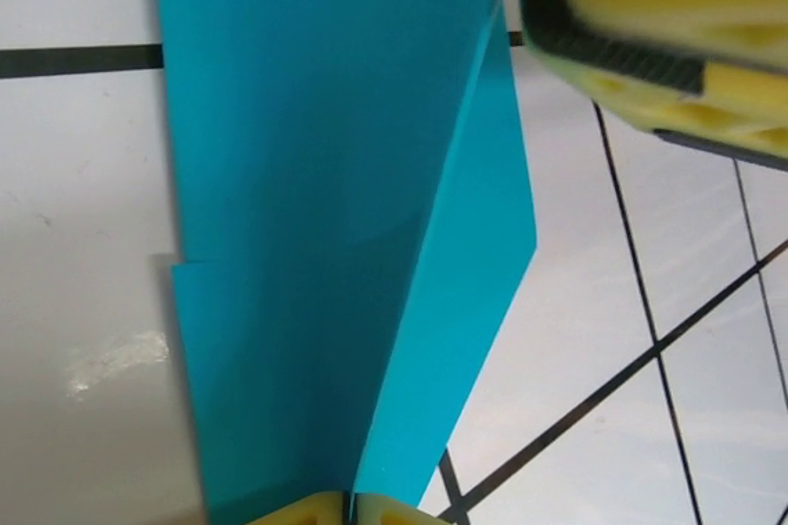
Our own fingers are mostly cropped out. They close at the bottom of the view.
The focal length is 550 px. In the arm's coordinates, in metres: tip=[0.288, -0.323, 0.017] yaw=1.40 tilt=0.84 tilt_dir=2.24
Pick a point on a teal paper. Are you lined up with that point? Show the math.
Teal paper: pixel (319, 97)
Where the gripper would land if lowered straight down: (323, 513)
Gap right in the picture ≈ -0.006 m
Gap up in the picture ≈ 0.076 m
Picture right, in the arm's axes = (cos(yaw), sin(yaw)) = (cos(1.40), sin(1.40)) = (0.170, 0.985)
Picture up, in the arm's axes = (-sin(yaw), cos(yaw)) = (-0.985, 0.170)
Move = gap right * picture right + gap up * picture up = -0.006 * (0.170, 0.985) + 0.076 * (-0.985, 0.170) = (-0.076, 0.007) m
New position = tip + move = (0.288, -0.323) + (-0.076, 0.007) = (0.212, -0.316) m
Distance to move = sqrt((-0.076)^2 + 0.007^2) = 0.076 m
Lined up (within 0.02 m)? 0.076 >= 0.02, so no
